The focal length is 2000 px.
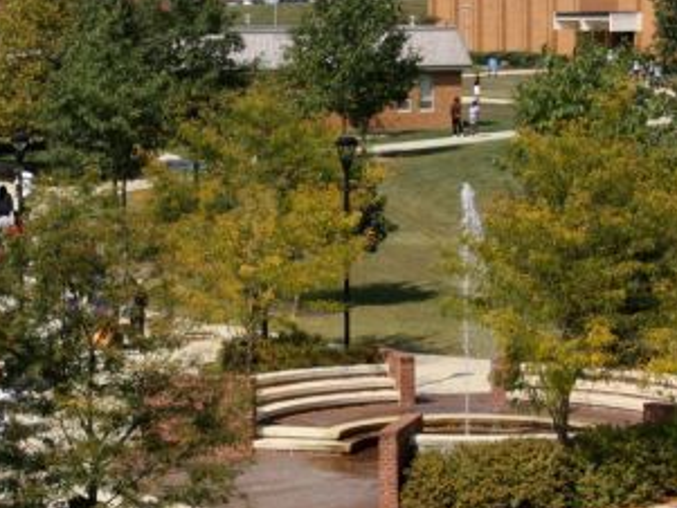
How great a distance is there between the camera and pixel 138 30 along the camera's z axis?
5848cm

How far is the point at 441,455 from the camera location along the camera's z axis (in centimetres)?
2669

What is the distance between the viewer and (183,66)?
195 ft

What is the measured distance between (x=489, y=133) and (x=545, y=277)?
1625 inches

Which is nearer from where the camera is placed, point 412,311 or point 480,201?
point 412,311

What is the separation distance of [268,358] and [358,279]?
12331mm

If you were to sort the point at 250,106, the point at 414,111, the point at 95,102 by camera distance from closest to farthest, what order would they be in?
1. the point at 250,106
2. the point at 95,102
3. the point at 414,111

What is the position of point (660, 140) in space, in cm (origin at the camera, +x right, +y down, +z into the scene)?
(613, -217, 3849)

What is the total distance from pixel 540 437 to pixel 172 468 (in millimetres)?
8481

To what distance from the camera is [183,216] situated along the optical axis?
118ft

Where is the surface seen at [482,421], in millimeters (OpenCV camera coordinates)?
(2219, 2588, 31194)

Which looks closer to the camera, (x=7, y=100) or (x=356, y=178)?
(x=356, y=178)

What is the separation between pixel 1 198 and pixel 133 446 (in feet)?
85.7

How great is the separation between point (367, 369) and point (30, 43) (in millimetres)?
30985

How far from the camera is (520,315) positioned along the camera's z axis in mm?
27641

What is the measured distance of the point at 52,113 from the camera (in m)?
51.8

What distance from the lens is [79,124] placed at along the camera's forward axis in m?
50.9

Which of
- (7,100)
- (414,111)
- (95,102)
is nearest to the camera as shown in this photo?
(95,102)

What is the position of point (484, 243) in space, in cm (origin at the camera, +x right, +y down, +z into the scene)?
(205, -15, 2819)

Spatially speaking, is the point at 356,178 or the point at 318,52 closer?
the point at 356,178

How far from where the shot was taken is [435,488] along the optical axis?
26053mm

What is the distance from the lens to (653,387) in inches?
1245

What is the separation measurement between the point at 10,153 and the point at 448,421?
37.0 metres
